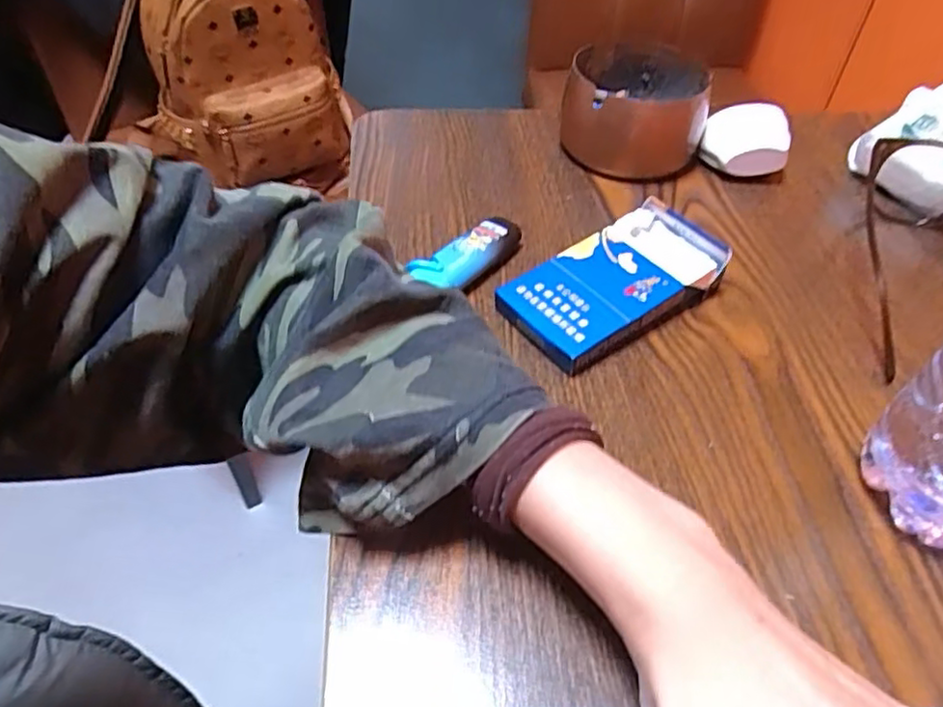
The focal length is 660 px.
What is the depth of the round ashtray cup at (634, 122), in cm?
42.2
